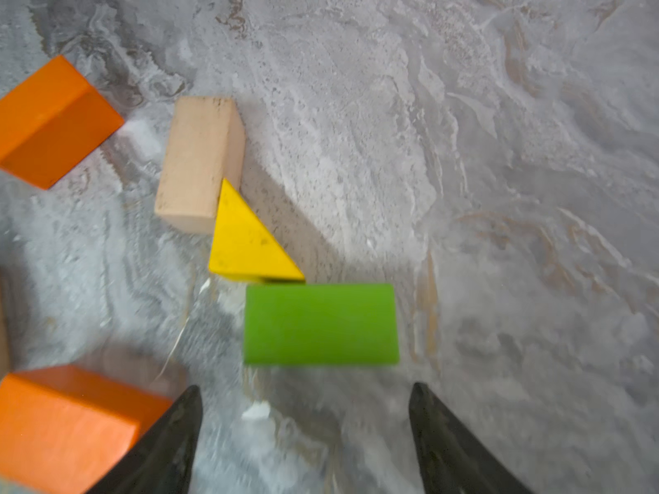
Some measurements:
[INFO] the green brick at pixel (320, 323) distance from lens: 11.0 cm
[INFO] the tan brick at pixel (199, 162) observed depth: 12.4 cm
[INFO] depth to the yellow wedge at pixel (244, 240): 11.7 cm
